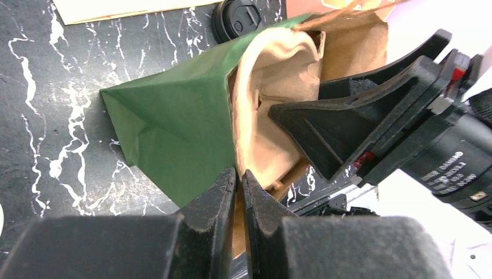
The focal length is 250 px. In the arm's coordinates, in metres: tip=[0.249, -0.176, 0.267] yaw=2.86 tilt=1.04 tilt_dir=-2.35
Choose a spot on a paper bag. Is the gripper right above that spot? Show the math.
Paper bag: at (195, 129)
Going straight down, the gripper lands at: (194, 164)
Gap right in the image: about -0.008 m
Gap up in the image: about 0.026 m
Image right, in the arm's axes = (cos(yaw), sin(yaw)) = (cos(2.86), sin(2.86)) = (-0.961, 0.278)
Image up, in the arm's axes = (-sin(yaw), cos(yaw)) = (-0.278, -0.961)
Move = gap right * image right + gap up * image up = -0.008 * (-0.961, 0.278) + 0.026 * (-0.278, -0.961) = (0.000, -0.027) m
New position = tip + move = (0.249, -0.176) + (0.000, -0.027) = (0.249, -0.203) m
Distance to move = sqrt(0.000^2 + (-0.027)^2) = 0.027 m
Lined up (within 0.02 m)? 0.027 >= 0.02, so no
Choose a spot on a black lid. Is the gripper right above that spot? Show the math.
Black lid: at (236, 17)
Going straight down, the gripper lands at: (194, 164)
Gap right in the image: about 0.161 m
Gap up in the image: about 0.215 m
Image right, in the arm's axes = (cos(yaw), sin(yaw)) = (cos(2.86), sin(2.86)) = (-0.961, 0.278)
Image up, in the arm's axes = (-sin(yaw), cos(yaw)) = (-0.278, -0.961)
Move = gap right * image right + gap up * image up = 0.161 * (-0.961, 0.278) + 0.215 * (-0.278, -0.961) = (-0.214, -0.162) m
New position = tip + move = (0.249, -0.176) + (-0.214, -0.162) = (0.035, -0.338) m
Distance to move = sqrt((-0.214)^2 + (-0.162)^2) = 0.268 m
Lined up (within 0.02 m)? 0.268 >= 0.02, so no
